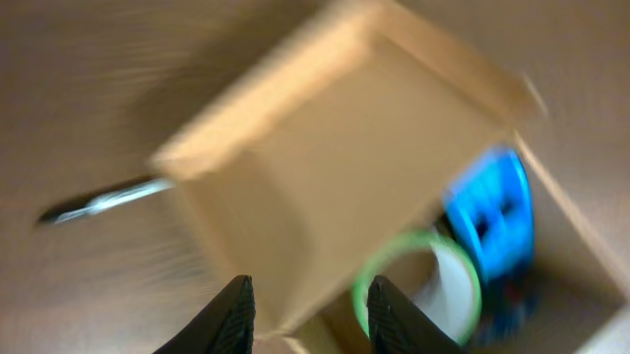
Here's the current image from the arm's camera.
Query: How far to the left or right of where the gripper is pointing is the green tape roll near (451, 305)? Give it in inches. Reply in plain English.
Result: 4.1 in right, approximately.
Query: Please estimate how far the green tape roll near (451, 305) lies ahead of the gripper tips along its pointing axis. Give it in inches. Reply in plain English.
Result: 4.1 in in the pointing direction.
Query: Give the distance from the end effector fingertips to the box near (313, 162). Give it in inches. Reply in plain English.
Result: Estimated at 5.5 in.
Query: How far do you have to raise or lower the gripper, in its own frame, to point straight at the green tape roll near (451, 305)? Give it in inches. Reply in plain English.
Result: Should be 4.8 in down.
